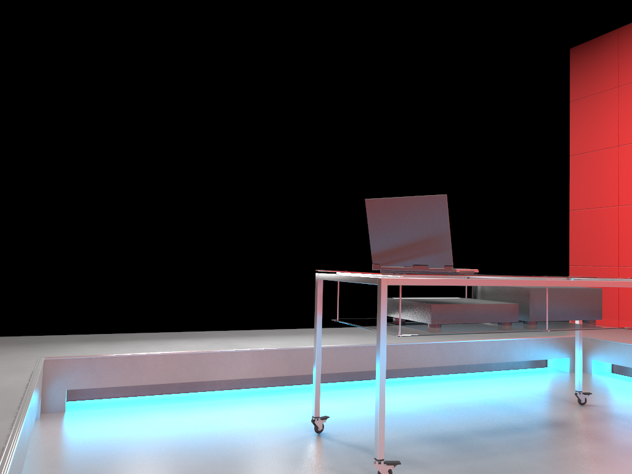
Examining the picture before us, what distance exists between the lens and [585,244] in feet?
15.8

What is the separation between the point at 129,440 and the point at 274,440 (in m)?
0.57

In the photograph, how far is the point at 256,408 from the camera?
2685 millimetres

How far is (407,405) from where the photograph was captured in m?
2.82

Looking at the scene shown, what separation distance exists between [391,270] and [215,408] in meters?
1.18

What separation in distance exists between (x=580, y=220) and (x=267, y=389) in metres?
3.32

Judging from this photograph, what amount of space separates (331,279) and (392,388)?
1284mm

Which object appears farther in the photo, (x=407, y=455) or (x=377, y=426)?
(x=407, y=455)

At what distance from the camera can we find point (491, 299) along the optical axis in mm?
2502

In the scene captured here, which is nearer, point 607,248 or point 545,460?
point 545,460

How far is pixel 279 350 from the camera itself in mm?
2970

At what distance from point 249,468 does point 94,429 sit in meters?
0.79

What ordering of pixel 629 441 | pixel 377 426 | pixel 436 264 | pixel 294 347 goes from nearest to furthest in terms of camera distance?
pixel 377 426
pixel 436 264
pixel 629 441
pixel 294 347

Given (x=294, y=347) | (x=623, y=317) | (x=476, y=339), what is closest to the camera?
(x=294, y=347)

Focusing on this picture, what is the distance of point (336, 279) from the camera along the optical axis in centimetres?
214

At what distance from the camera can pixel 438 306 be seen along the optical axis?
2107 millimetres

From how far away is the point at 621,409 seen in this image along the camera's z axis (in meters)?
2.84

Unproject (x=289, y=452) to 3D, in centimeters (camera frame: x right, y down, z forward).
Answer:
(-10, 82, 207)

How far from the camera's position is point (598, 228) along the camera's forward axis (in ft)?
15.4

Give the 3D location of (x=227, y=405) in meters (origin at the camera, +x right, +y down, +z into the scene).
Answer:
(-0.44, 0.84, 2.73)

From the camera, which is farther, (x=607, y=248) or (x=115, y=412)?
(x=607, y=248)

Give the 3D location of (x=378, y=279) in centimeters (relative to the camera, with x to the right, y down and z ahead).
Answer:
(21, 14, 185)

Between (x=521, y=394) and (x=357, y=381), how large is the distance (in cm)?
95
